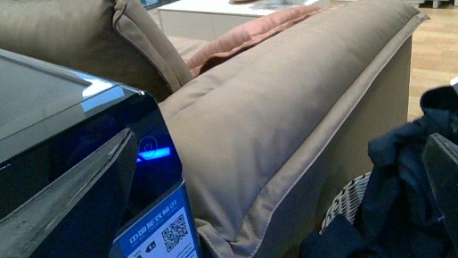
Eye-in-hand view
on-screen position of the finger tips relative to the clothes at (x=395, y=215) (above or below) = above
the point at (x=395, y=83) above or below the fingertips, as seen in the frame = above
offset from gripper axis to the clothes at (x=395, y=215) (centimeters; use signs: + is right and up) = 19, -31
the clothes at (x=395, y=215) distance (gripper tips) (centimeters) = 43
